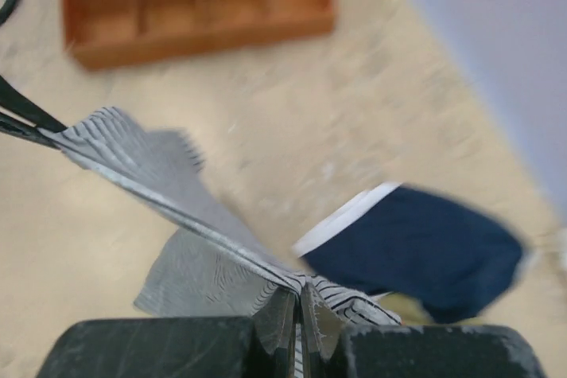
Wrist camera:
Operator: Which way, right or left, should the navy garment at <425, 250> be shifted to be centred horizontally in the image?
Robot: left
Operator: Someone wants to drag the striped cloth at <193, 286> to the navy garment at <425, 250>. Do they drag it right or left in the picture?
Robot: right
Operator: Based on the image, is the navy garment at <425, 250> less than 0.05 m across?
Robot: Nope
